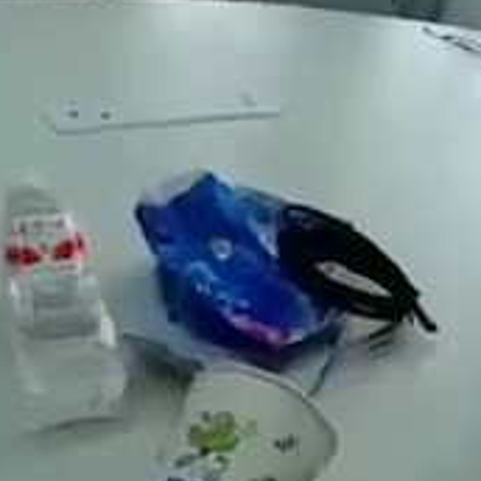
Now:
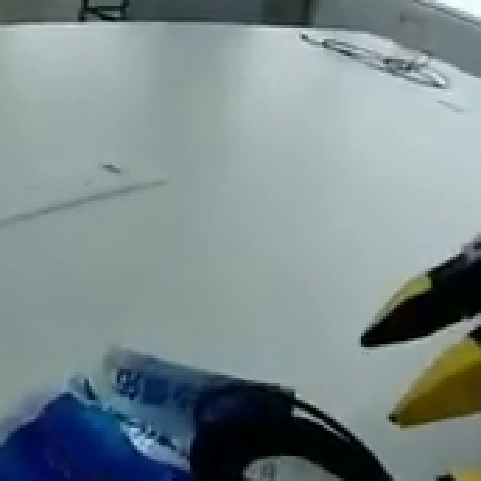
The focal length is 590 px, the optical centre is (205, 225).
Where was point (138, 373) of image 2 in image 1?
[253, 202]
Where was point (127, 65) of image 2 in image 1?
[267, 34]
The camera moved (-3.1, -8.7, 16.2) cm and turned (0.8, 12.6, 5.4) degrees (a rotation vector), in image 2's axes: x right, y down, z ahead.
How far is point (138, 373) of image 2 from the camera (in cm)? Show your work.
Same point in image 1: (253, 202)
Lens distortion: small
Without the rotation = (253, 202) rotated by (-0.8, -12.6, -5.4) degrees = (121, 212)
Parallax in y = 212 - 373 = -161 px
Pixels from centre = 212 - 225 = -13 px
Depth = (focal length · move down - pixels from centre · move ahead) / parallax = (590 · (-8.7) - (-13) · 16.2) / (-161) = (-5133 - (-210.6)) / (-161) = -4922.4 / (-161) = 30.6 cm
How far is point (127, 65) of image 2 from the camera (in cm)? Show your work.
Same point in image 1: (267, 34)
Lens distortion: too large to triangulate
Estimated depth ≈ 88.7 cm
